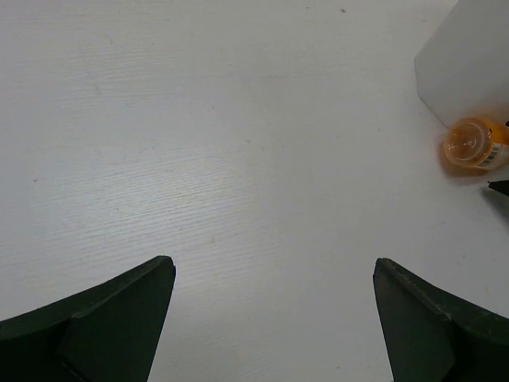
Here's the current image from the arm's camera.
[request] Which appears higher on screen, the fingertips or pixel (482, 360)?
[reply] the fingertips
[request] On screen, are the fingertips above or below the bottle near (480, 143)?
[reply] below
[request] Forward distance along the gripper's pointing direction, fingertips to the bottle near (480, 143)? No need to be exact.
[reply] approx. 28cm
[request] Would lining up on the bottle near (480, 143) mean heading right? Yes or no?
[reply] yes
